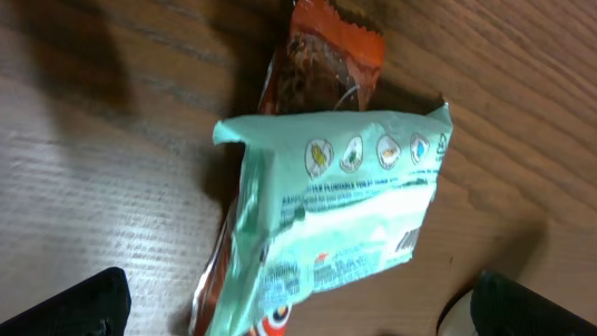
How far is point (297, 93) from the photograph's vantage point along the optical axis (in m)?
0.126

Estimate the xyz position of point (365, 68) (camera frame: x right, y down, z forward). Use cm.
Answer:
(2.6, -3.9, 14.2)

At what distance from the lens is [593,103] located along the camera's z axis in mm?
221

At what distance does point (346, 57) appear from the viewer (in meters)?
0.134

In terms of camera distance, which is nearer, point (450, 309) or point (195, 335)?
point (195, 335)

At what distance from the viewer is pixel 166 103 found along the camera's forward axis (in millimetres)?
129

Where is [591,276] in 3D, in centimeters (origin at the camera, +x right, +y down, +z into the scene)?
(25.9, 9.6, 31.9)

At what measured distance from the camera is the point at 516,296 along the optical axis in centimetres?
7.8

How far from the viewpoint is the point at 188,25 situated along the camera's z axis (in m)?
0.121

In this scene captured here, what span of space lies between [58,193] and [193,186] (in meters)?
0.047

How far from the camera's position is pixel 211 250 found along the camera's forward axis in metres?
0.161

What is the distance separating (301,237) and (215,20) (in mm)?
79

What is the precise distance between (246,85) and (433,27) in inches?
3.44

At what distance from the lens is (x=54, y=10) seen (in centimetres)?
10.6

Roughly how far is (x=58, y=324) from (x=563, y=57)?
0.809ft

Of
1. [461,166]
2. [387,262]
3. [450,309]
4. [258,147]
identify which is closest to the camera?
[258,147]

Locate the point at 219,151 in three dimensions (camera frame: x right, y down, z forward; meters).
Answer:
(-0.031, -0.007, 0.144)

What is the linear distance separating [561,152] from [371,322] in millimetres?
162

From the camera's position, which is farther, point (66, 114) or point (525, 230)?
point (525, 230)

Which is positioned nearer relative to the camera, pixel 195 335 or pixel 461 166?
pixel 195 335

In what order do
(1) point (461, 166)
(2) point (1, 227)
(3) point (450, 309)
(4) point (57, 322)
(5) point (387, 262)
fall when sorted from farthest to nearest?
(3) point (450, 309) > (1) point (461, 166) > (5) point (387, 262) > (2) point (1, 227) > (4) point (57, 322)

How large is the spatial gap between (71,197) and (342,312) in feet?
0.502

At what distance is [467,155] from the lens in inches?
7.79
